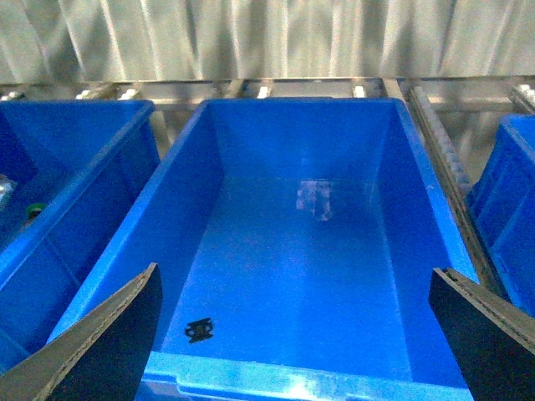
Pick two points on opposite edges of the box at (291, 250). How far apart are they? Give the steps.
True size ≈ 36.1 cm
Endpoints: (105, 250), (466, 250)
Size in the image = 466 − 105 = 361 px
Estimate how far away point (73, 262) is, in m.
0.427
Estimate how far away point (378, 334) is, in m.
0.433
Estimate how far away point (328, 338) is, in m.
0.432
